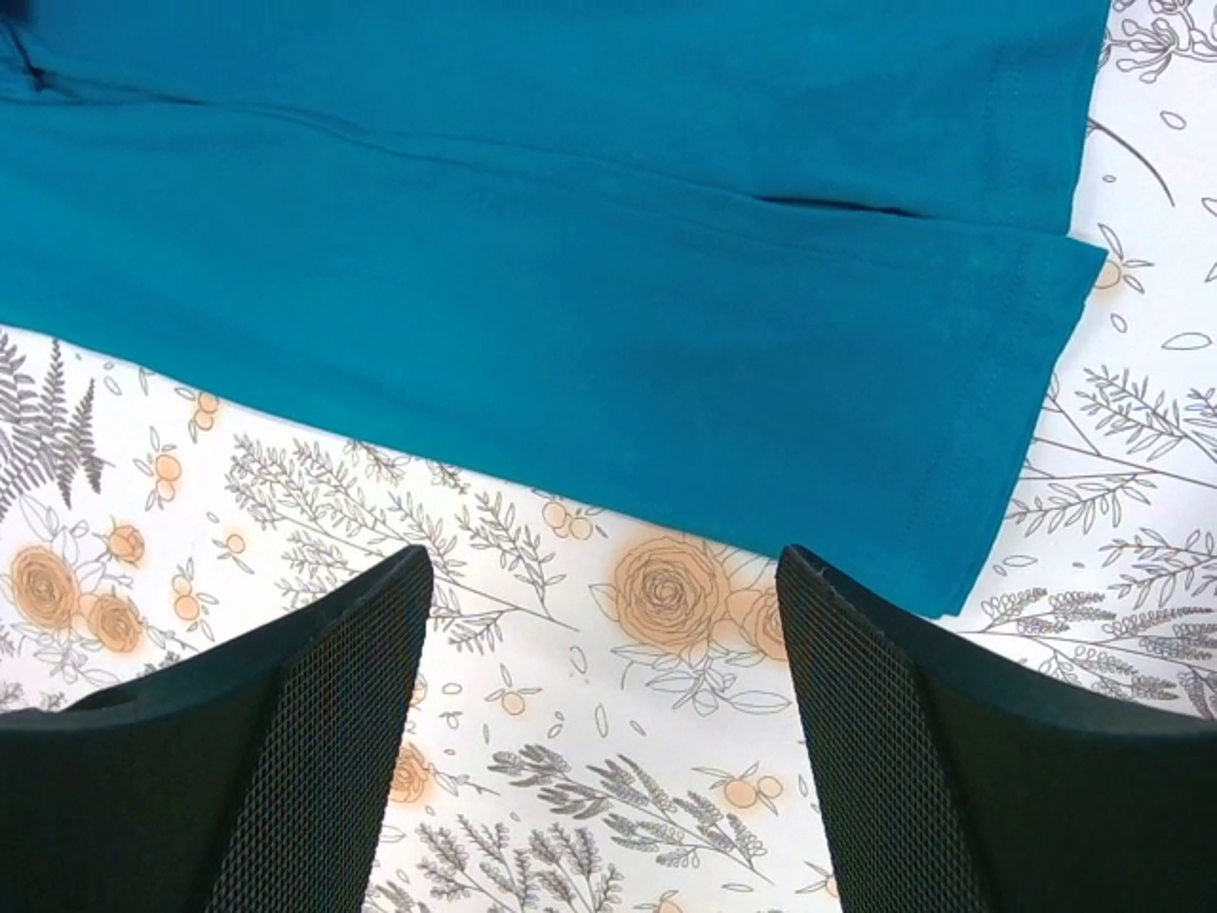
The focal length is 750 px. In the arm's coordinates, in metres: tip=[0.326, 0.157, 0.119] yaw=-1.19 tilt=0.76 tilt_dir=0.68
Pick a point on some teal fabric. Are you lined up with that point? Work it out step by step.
Teal fabric: pixel (725, 271)
Going straight down, the gripper lands at: (689, 478)
Offset right in the picture ~ 0.010 m
Offset up in the picture ~ 0.066 m
Picture right, in the arm's axes = (cos(yaw), sin(yaw)) = (cos(-1.19), sin(-1.19)) = (0.372, -0.928)
Picture up, in the arm's axes = (-sin(yaw), cos(yaw)) = (0.928, 0.372)
Move = offset right * picture right + offset up * picture up = 0.010 * (0.372, -0.928) + 0.066 * (0.928, 0.372) = (0.065, 0.015) m
Target = tip + move = (0.326, 0.157) + (0.065, 0.015) = (0.391, 0.172) m
Distance to move = sqrt(0.065**2 + 0.015**2) = 0.067 m
Lined up (within 0.02 m)? 0.067 >= 0.02, so no
